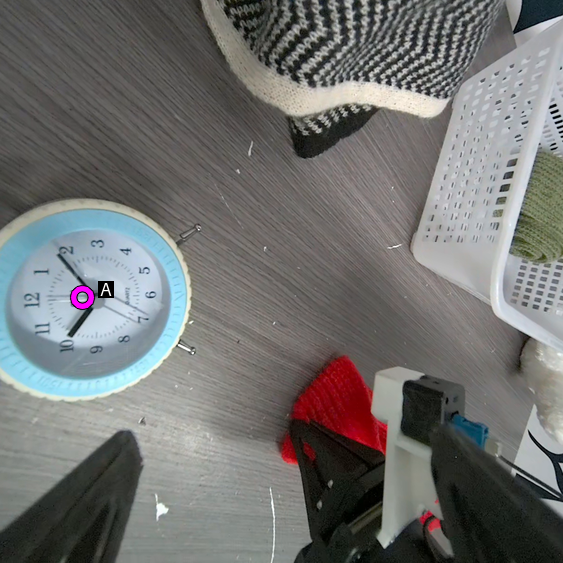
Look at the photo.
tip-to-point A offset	0.086 metres to the left, 0.017 metres up, 0.056 metres forward
